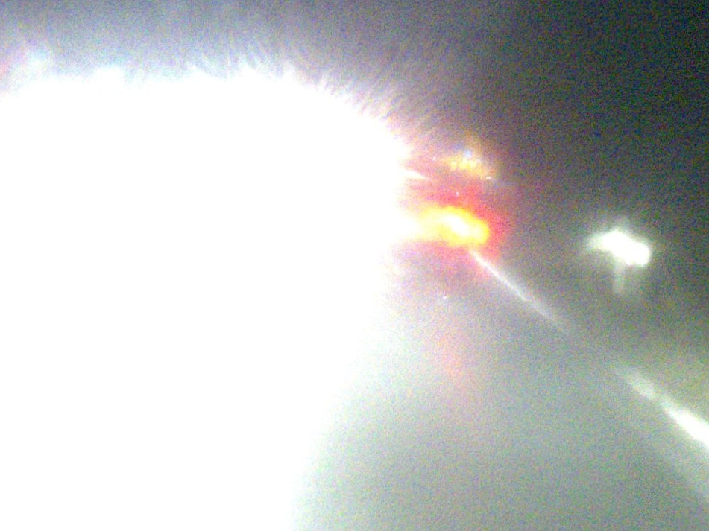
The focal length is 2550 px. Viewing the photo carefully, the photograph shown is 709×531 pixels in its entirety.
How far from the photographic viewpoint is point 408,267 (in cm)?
2866

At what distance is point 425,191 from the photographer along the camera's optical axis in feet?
93.8

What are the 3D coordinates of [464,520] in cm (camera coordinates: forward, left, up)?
(1087, -47, -107)

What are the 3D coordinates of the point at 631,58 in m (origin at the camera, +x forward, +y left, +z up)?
(68.08, -7.42, 5.50)

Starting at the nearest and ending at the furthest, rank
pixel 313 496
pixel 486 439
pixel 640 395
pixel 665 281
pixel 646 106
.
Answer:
pixel 313 496 < pixel 486 439 < pixel 640 395 < pixel 665 281 < pixel 646 106

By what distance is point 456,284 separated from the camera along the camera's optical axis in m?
28.6

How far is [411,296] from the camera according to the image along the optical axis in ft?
94.3

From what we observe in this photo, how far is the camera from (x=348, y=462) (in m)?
12.8

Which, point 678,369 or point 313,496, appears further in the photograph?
point 678,369

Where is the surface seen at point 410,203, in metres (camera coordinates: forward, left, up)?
(28.59, -0.62, 0.69)

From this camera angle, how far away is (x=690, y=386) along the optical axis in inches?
657

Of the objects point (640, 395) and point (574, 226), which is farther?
point (574, 226)

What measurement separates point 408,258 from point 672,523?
1734 centimetres

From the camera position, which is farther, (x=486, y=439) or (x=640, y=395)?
(x=640, y=395)

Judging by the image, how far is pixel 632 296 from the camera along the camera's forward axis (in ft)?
88.1

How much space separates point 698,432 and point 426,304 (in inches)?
564

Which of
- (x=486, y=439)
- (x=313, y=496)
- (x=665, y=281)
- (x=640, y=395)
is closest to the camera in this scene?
(x=313, y=496)

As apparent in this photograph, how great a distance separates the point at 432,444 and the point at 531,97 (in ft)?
180

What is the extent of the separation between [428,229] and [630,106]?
3998 centimetres

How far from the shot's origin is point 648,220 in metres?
27.0

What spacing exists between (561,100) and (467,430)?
53887mm

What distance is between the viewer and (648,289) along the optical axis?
88.5 ft

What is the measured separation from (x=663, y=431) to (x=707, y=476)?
1.92m
